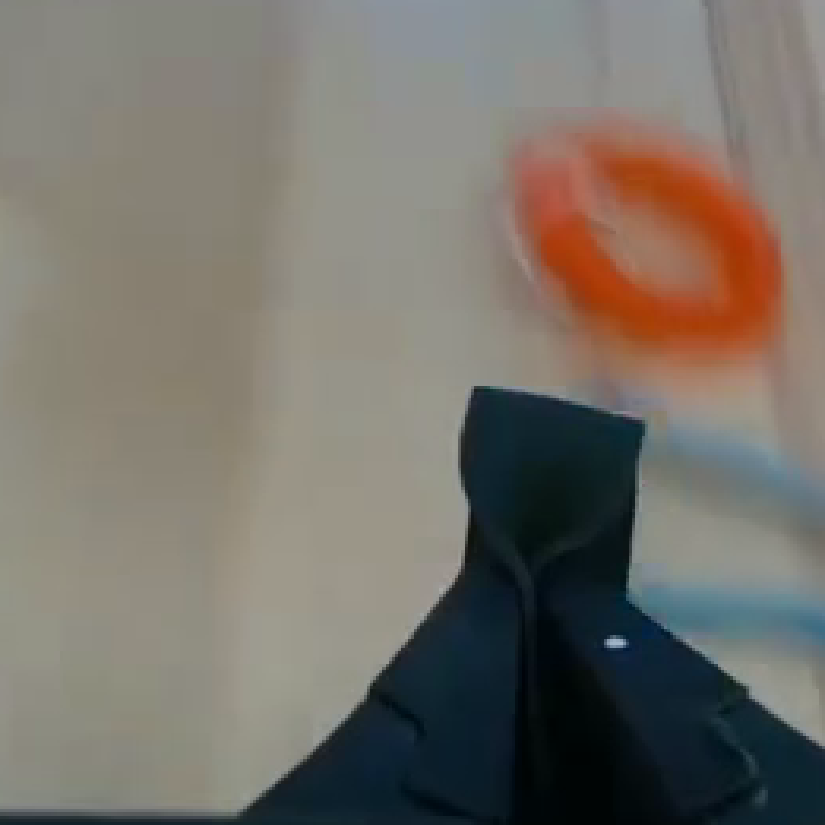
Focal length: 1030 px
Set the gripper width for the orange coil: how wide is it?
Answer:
Approximately 5cm.
